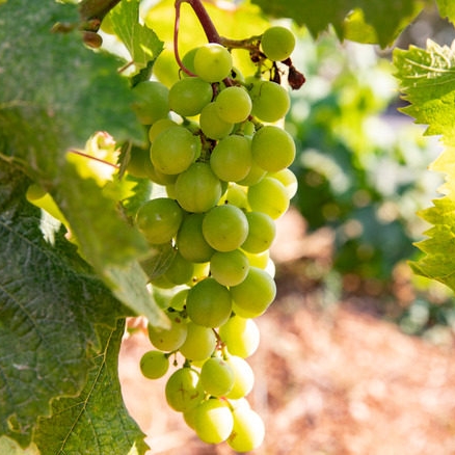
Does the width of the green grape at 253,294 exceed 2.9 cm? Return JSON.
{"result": false}
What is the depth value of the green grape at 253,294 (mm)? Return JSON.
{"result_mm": 256}
